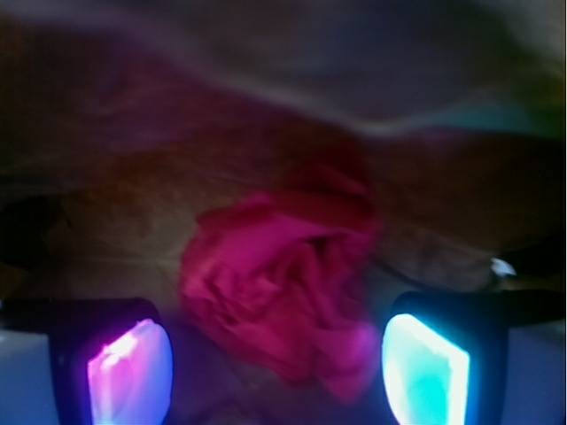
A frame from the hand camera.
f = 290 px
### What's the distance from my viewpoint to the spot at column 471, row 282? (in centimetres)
8.2 cm

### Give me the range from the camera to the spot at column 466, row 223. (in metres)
0.082 m

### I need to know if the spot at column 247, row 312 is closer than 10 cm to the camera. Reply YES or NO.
YES

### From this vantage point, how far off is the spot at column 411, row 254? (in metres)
0.090 m

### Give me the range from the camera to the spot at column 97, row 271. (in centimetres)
9.8 cm

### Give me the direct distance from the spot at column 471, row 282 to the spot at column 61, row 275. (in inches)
5.2 in

